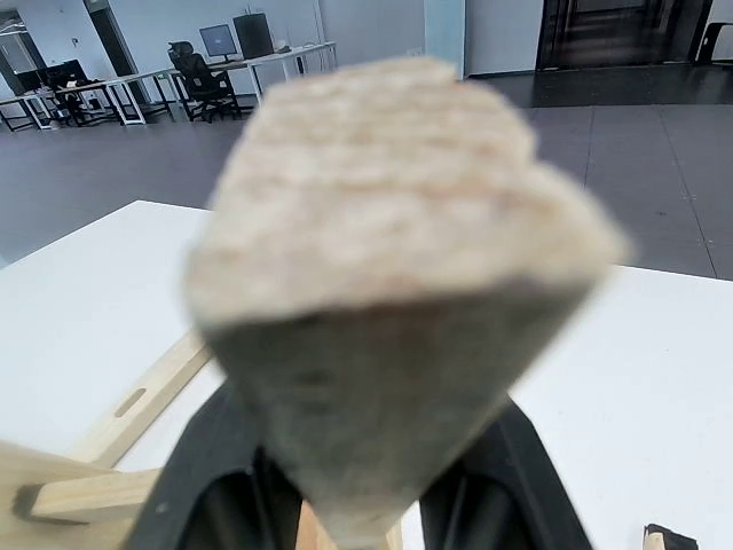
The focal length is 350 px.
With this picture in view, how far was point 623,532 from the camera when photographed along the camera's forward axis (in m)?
0.18

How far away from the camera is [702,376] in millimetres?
235

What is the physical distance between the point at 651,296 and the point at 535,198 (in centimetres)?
33.4

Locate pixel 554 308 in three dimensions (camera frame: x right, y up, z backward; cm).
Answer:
(2.2, -0.2, -4.1)

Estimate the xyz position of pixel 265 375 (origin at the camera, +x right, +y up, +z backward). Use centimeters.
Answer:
(-1.3, -1.1, -4.5)

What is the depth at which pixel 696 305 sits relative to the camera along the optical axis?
0.916 feet

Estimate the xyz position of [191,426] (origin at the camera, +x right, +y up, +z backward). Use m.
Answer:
(-0.033, -0.025, -0.066)

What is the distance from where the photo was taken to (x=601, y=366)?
25.3 cm

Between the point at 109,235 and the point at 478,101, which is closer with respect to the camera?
the point at 478,101

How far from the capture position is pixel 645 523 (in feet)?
0.59

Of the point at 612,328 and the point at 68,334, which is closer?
the point at 612,328

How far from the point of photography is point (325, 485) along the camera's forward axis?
0.07m

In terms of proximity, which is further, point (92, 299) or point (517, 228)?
point (92, 299)

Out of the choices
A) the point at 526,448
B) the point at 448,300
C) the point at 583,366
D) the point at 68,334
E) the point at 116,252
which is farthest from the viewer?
the point at 116,252

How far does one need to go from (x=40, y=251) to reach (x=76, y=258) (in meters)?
0.10

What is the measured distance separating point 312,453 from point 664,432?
252mm

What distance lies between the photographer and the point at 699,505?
18.1 centimetres

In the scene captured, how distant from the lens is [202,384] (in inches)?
11.45

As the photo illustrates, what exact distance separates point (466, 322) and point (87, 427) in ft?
1.13

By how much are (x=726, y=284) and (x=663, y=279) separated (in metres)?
0.05

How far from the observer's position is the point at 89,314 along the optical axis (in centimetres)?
39.7

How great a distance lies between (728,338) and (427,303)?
0.34 m

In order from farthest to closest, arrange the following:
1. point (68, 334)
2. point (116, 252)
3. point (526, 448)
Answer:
1. point (116, 252)
2. point (68, 334)
3. point (526, 448)
